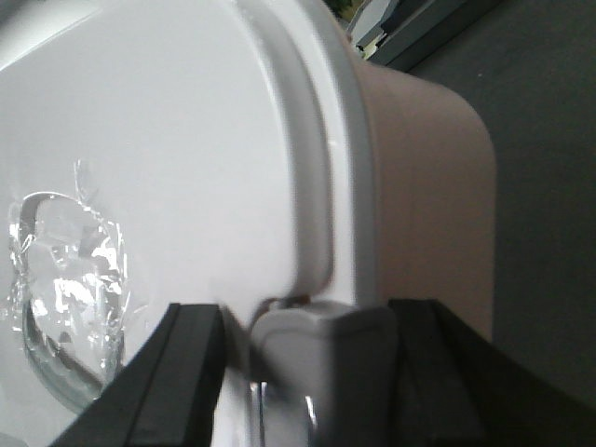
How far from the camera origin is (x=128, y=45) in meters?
0.114

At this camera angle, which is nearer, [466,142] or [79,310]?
[466,142]

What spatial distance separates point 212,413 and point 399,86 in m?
0.079

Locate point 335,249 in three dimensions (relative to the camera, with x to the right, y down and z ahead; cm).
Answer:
(0.8, 0.8, 9.2)

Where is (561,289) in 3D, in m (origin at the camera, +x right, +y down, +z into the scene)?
(0.207, 0.064, 0.365)

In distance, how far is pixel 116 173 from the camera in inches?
5.02

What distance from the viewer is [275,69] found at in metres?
0.091

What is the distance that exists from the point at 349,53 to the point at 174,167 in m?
0.050

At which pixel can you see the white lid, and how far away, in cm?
(159, 158), 11.5 cm

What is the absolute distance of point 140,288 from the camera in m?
0.128

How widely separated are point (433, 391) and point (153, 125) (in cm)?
8.6

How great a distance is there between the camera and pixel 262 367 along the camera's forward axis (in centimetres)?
9.6

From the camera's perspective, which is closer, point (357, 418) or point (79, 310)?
point (357, 418)

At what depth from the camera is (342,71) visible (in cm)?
8.9

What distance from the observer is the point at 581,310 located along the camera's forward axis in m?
0.330

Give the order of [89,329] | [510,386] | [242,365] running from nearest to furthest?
[510,386] < [242,365] < [89,329]

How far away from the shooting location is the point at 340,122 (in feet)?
0.293

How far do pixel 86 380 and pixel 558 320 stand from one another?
0.333 metres
